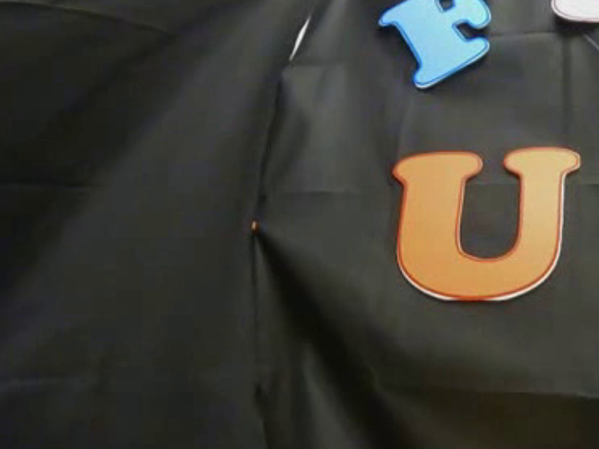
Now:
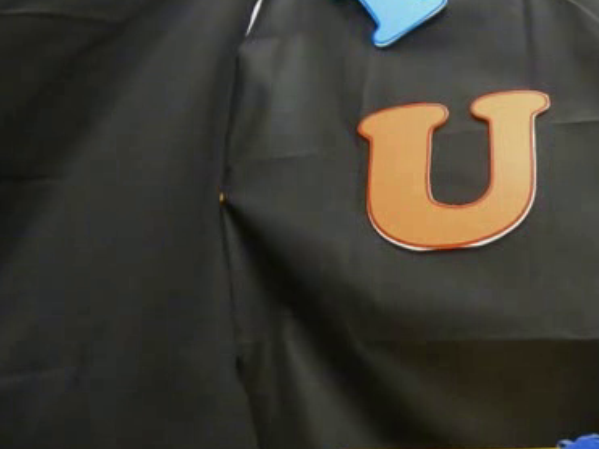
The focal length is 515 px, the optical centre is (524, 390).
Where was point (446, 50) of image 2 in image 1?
[484, 98]
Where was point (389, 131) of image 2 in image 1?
[423, 177]
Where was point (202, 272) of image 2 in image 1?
[230, 298]
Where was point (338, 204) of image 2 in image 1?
[368, 245]
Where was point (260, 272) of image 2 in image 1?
[286, 303]
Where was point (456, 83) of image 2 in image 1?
[491, 133]
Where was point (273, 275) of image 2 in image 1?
[299, 308]
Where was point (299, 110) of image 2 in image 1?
[336, 145]
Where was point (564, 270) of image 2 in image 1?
[581, 328]
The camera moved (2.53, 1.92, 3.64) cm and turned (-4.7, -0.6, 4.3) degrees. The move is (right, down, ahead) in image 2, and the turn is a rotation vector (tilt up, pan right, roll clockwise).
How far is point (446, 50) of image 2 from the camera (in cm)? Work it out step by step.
Same point in image 1: (484, 98)
Lens distortion: too large to triangulate
Depth by eye ≈ 68.0 cm
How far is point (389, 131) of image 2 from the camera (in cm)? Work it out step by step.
Same point in image 1: (423, 177)
Lens distortion: too large to triangulate
Depth by eye ≈ 71.1 cm
